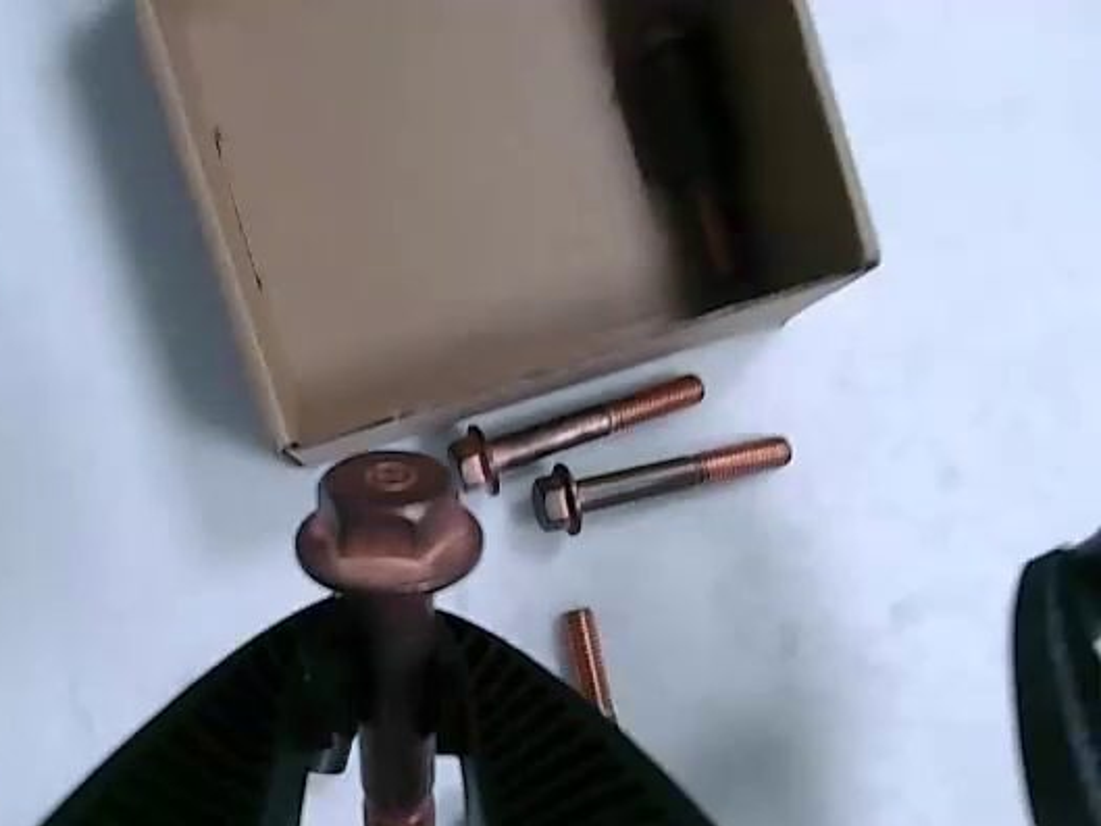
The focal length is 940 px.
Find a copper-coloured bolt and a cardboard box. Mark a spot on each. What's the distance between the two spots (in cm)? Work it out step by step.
Copper-coloured bolt: at (479, 458), depth ≈ 24.7 cm
Cardboard box: at (442, 240), depth ≈ 25.8 cm
Gap across the image ≈ 6.1 cm
Depth gap = 25.8 − 24.7 = 1.1 cm
Distance = √(gap across the image² + depth gap²) = √(6.1² + 1.1²) = 6.2 cm
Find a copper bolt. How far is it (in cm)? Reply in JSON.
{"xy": [581, 623], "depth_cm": 25.6}
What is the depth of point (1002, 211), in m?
0.26
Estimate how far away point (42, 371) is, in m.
0.26
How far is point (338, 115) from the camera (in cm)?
25.6
